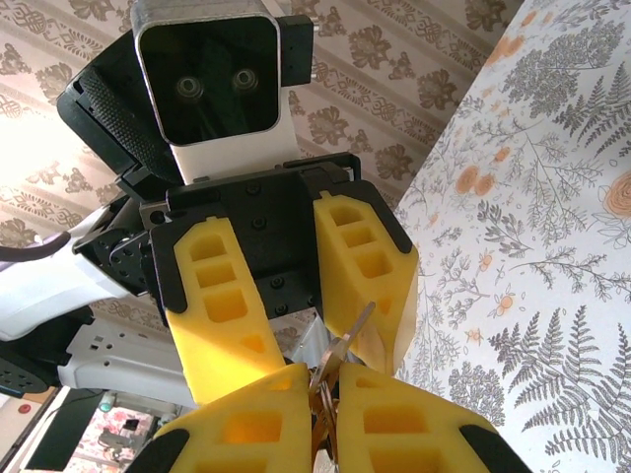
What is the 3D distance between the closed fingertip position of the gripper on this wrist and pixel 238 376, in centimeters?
2.4

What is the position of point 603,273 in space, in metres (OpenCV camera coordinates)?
(0.206, 0.027, 0.274)

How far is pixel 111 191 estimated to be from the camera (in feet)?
2.179

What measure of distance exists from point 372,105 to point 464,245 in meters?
0.333

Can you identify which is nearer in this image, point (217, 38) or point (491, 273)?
point (217, 38)

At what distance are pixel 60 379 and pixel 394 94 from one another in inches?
24.21

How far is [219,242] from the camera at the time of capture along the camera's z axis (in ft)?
0.420

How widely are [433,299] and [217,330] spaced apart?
383mm

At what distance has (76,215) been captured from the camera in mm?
672

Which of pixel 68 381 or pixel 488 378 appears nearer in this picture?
pixel 488 378

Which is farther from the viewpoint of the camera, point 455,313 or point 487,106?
point 487,106

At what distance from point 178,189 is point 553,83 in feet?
1.417

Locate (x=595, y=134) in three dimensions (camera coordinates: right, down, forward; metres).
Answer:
(0.242, -0.089, 0.332)

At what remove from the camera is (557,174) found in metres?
0.352

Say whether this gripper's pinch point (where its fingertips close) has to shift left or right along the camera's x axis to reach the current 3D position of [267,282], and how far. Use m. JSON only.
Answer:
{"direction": "left", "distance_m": 0.023}

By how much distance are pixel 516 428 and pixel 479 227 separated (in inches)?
8.27

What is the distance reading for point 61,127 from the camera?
619 mm

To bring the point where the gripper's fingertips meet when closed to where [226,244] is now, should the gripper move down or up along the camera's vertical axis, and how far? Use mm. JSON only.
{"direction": "up", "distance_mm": 33}

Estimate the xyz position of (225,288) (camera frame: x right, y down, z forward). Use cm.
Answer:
(-2.7, 1.5, 11.3)

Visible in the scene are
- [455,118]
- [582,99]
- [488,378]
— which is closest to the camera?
[488,378]

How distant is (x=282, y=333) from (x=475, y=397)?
0.524 meters

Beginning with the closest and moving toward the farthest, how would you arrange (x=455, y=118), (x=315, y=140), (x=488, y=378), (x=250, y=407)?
1. (x=250, y=407)
2. (x=488, y=378)
3. (x=455, y=118)
4. (x=315, y=140)

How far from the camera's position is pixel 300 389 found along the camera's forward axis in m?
0.077

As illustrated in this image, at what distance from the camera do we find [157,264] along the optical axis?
118 mm

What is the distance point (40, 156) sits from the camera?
631mm

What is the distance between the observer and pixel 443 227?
0.492 m

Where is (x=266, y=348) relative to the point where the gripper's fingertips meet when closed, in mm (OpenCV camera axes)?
(-15, -6, 8)
